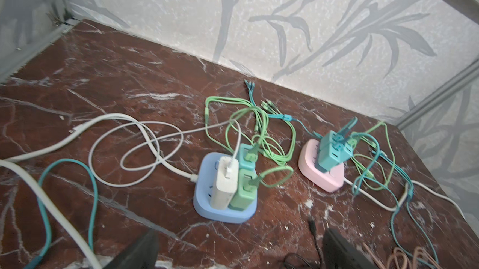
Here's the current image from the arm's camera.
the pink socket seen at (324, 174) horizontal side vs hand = right
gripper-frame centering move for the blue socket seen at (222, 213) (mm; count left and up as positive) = [+22, -123]
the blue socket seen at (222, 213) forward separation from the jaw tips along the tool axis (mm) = 126
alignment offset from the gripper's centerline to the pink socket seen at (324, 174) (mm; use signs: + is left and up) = [-180, -155]
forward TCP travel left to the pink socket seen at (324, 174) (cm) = 24.7
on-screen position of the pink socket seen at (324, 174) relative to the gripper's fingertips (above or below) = above
